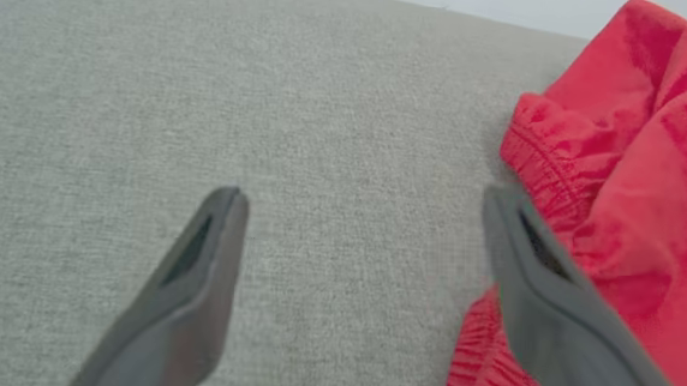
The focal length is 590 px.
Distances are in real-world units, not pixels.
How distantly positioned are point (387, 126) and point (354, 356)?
115 millimetres

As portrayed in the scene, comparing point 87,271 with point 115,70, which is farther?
point 115,70

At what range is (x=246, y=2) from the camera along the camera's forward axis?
33.6 cm

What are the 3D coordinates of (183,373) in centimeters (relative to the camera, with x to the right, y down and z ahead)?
(-2.1, 2.3, 7.9)

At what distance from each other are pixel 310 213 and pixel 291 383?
6.3 centimetres

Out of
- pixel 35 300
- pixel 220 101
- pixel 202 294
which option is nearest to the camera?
pixel 202 294

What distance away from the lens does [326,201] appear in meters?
0.225

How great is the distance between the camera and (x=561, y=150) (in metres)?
0.231

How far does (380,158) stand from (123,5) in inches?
6.44

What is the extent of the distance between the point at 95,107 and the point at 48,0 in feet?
0.314

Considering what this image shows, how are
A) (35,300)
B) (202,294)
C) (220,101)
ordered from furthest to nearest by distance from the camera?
(220,101), (35,300), (202,294)

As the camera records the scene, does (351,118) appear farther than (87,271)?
Yes

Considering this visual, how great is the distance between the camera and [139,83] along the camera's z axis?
0.250 metres

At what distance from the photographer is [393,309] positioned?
0.201 meters

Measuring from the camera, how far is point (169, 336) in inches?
2.99

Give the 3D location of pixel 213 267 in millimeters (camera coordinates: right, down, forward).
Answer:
(-18, 10, 85)

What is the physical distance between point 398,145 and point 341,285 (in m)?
0.083

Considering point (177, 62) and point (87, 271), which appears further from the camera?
point (177, 62)

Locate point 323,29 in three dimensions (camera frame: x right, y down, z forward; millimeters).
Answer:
(-12, -95, 330)

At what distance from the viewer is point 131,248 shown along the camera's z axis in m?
0.192

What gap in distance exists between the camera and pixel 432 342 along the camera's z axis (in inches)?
7.75

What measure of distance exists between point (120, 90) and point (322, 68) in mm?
98

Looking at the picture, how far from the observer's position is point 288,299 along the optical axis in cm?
19.3
